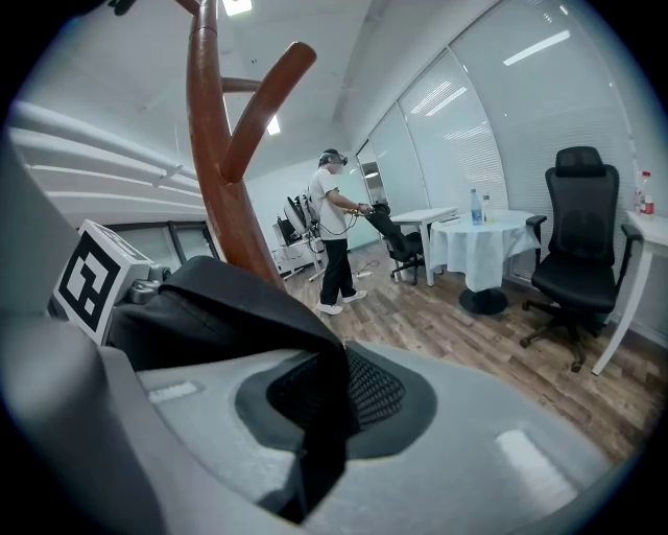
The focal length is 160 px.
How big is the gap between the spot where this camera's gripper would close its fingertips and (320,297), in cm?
174.4

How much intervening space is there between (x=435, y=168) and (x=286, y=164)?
3230 millimetres

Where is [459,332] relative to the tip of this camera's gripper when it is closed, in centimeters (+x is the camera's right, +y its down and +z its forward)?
(92.7, 46.2, 84.0)

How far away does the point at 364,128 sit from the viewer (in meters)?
2.586

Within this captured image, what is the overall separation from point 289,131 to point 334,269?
3.805 meters

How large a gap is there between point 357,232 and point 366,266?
149.9cm

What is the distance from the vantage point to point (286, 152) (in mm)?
3260

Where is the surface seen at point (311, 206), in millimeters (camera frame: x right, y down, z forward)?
(-265, -607, 1590)

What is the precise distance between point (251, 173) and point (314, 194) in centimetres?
293.7

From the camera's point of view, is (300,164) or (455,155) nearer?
(455,155)

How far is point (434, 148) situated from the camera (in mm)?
1474

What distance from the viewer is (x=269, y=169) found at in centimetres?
328.9

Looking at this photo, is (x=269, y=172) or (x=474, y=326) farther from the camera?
(x=269, y=172)

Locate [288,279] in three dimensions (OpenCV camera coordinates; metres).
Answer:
(-1.161, 0.376, 3.693)

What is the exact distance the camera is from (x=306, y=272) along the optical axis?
3789mm

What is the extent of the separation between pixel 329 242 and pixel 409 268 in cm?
134.5

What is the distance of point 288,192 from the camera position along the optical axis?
3.501 m

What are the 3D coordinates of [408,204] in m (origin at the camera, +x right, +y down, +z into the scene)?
(1.209, -1.003, 2.421)

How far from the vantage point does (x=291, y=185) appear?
347.7 centimetres

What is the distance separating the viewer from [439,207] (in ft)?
5.926

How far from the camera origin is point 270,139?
3.092 m

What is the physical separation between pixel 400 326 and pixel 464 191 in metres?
1.590

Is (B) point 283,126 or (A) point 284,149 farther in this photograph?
(A) point 284,149

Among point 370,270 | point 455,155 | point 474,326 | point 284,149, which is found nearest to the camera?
point 474,326

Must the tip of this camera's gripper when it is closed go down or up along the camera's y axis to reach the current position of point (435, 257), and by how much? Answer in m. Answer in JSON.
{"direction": "up", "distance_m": 0.100}

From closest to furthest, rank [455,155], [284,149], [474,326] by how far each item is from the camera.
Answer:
[474,326], [455,155], [284,149]

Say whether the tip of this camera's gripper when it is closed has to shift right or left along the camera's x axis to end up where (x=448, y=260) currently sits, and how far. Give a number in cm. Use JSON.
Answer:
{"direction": "right", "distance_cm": 75.4}
